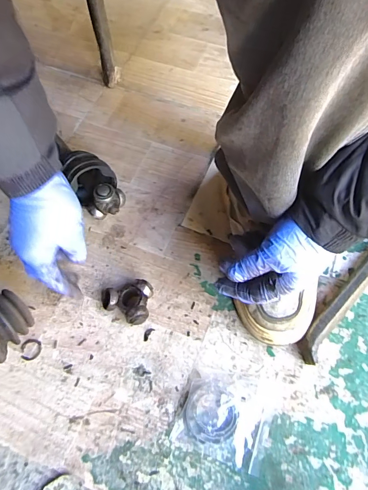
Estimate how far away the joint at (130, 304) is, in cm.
48.7
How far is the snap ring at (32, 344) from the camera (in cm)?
47.3
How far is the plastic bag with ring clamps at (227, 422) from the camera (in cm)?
42.9
